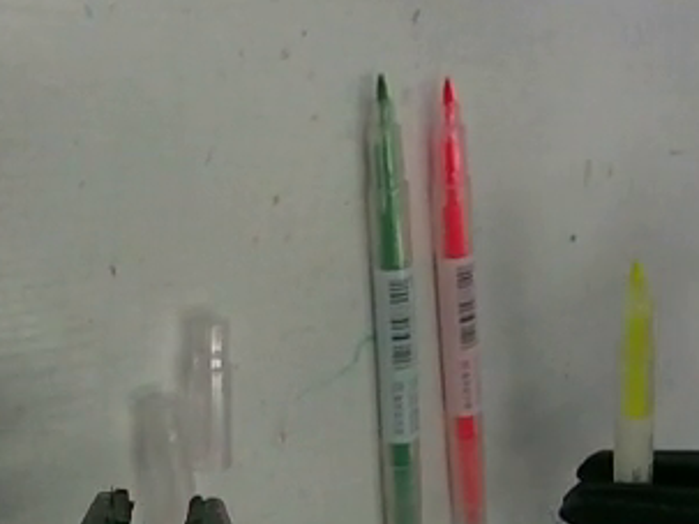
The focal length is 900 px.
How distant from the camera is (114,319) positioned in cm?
17.1

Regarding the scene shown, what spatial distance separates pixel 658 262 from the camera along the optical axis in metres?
0.351

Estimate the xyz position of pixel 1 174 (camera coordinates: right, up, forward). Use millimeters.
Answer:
(-59, 15, 150)

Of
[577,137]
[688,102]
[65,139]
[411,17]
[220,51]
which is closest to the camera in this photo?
[65,139]

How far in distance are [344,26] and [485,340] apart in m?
0.108

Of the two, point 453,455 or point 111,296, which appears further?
point 453,455

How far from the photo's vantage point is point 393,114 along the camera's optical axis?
217 millimetres

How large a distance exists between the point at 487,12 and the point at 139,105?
0.112m

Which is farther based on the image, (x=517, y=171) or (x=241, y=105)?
(x=517, y=171)

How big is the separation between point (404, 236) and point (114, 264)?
0.261 feet

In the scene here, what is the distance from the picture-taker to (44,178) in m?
0.156

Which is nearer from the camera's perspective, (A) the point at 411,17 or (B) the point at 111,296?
(B) the point at 111,296

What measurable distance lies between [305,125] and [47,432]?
0.087 metres

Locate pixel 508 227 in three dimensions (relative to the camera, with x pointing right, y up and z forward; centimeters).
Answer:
(4.5, 0.9, 27.1)

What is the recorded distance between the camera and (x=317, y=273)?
8.40 inches

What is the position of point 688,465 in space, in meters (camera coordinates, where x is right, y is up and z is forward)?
(0.091, -0.055, 0.251)

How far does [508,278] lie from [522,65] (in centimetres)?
6.0

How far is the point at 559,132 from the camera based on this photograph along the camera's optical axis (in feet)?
0.930

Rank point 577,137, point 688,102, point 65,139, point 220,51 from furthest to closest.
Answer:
point 688,102 → point 577,137 → point 220,51 → point 65,139

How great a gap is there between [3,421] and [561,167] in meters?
0.190

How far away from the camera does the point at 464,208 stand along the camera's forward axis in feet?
0.790

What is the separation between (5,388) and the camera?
0.510 feet

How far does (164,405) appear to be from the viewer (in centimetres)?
18.4
